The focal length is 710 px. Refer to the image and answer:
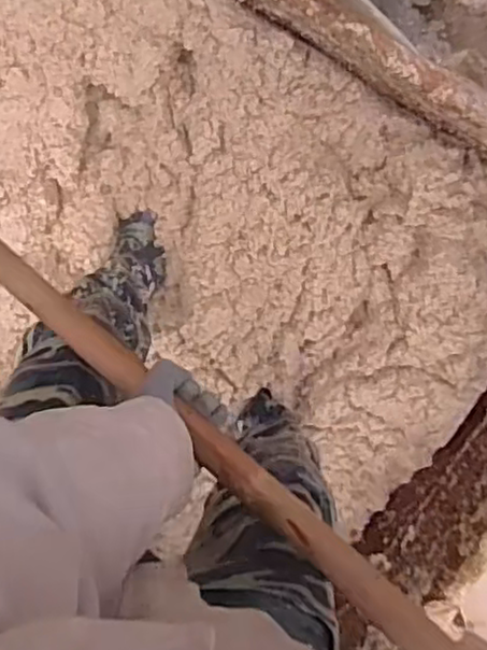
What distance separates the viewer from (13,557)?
339 mm

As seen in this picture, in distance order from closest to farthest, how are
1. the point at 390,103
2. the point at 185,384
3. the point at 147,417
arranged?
the point at 147,417, the point at 185,384, the point at 390,103

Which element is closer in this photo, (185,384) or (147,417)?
(147,417)

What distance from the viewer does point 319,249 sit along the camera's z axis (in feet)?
4.014

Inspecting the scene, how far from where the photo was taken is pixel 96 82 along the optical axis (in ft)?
3.753

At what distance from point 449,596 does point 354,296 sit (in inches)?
18.20

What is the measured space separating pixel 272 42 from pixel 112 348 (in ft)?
1.973

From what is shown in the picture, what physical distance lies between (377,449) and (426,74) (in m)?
0.686

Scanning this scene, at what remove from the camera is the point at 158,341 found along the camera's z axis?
4.176ft

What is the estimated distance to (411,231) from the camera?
1208 mm

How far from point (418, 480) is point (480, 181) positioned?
535 millimetres

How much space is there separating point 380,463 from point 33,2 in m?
1.007

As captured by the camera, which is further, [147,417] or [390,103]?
[390,103]

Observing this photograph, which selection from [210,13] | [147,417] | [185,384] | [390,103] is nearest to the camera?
[147,417]

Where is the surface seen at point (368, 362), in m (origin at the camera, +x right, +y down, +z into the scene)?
(0.211, 0.053, 1.272)

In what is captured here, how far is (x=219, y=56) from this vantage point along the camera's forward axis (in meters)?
1.090

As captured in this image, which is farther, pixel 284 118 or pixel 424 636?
pixel 284 118

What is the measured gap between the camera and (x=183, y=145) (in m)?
1.186

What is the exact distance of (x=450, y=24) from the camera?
1.380m

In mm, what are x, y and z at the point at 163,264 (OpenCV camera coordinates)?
(-142, -113, 1273)

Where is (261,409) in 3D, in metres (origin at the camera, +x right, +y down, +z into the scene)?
(0.029, 0.135, 1.293)

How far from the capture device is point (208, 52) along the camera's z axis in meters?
1.096

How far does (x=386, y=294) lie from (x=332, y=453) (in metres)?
0.291
